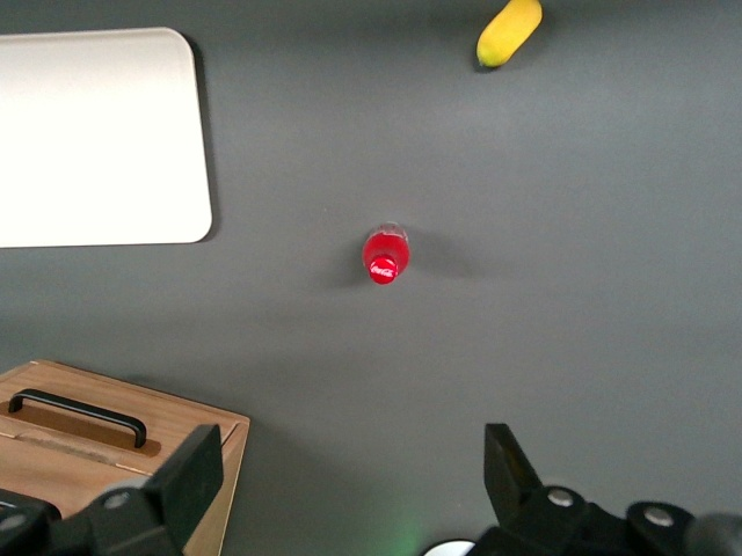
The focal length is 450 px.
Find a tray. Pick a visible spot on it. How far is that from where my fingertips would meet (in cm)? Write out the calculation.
Where the fingertips would meet: at (348, 432), depth ≈ 15.5 cm
Tray: at (99, 139), depth ≈ 58.3 cm
Ahead = object depth − fingertip depth = 58.3 − 15.5 = 42.8 cm
Right of the fingertips ≈ -35.6 cm
Down from the fingertips ≈ -23.7 cm
Straight-line distance = √(ahead² + right² + down²) = √(42.8² + (-35.6)² + (-23.7)²) = 60.5 cm
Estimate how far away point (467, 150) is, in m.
0.570
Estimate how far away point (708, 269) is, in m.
0.592
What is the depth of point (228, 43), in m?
0.553
